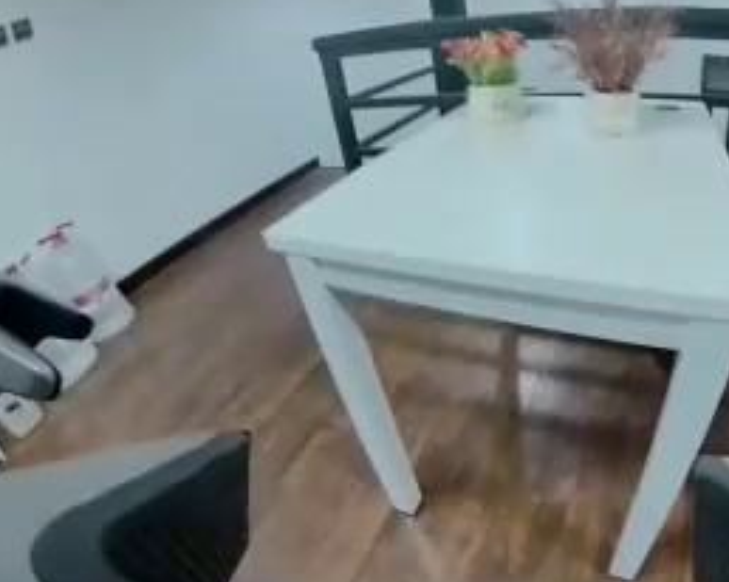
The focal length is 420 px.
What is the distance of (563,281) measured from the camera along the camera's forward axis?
1.223 ft

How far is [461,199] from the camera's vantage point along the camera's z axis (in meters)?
0.563

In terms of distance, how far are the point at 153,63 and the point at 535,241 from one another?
8.003 feet

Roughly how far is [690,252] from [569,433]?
83.9cm

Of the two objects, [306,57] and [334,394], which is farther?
[306,57]

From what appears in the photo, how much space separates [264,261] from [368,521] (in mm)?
1542

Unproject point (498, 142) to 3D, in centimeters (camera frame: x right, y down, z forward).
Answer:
(24.3, -27.9, 73.6)

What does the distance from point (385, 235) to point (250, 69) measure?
2.605 m

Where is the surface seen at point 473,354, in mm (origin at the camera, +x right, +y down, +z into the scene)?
(353, 217, 1381)

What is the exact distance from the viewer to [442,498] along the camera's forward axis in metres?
1.009

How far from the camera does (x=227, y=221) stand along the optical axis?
2755 millimetres

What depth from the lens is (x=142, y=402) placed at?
157.5 centimetres

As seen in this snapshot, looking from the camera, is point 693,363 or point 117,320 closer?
point 693,363

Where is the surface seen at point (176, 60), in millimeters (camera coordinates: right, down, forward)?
(-1111, -1242, 2205)

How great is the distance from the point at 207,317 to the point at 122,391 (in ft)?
1.564

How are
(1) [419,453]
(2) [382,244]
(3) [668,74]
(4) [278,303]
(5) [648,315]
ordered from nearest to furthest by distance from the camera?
(5) [648,315] → (2) [382,244] → (1) [419,453] → (4) [278,303] → (3) [668,74]

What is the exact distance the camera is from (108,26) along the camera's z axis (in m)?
1.849

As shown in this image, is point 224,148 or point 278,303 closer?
point 278,303

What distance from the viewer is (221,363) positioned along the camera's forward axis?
1668mm

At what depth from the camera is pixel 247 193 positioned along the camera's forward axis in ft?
9.314

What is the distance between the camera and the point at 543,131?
748 millimetres

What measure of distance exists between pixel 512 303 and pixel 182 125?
2.461 meters

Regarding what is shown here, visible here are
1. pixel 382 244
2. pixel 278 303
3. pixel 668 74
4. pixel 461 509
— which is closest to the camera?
pixel 382 244
